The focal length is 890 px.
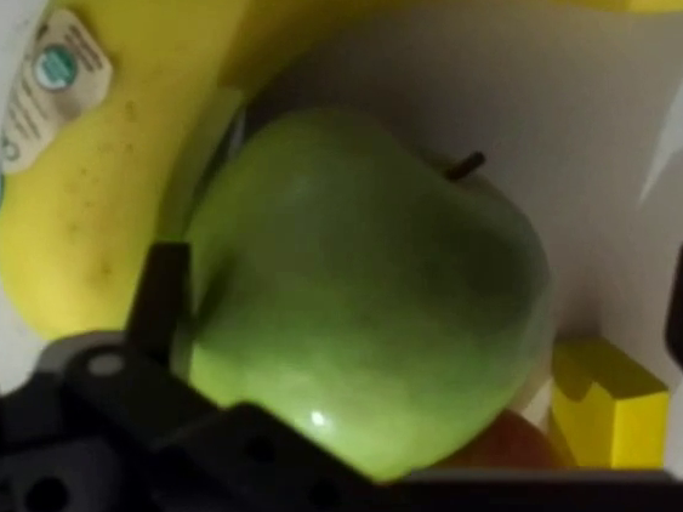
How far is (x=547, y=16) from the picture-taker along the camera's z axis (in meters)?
0.209

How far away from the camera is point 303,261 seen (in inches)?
6.15

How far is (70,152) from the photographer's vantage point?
15.3 centimetres

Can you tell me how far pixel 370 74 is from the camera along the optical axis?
0.657 ft

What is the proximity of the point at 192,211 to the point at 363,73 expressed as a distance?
54mm

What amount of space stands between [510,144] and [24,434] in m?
0.143

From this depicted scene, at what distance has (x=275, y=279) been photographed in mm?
157

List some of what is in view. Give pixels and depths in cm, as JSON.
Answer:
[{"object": "sticker", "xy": [57, 80], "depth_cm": 14.9}, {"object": "yellow block", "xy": [609, 408], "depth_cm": 22.2}]

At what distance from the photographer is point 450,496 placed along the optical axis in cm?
9.6

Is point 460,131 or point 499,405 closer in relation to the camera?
point 499,405

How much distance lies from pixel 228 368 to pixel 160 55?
5.7 centimetres

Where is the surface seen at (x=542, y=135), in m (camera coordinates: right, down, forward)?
(0.048, -0.030, 0.220)

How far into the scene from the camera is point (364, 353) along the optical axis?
0.509ft

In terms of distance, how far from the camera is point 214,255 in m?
0.163

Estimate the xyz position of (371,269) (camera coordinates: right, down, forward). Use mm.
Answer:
(5, 2, 156)

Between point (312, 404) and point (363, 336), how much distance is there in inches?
0.59

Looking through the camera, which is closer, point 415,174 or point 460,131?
point 415,174
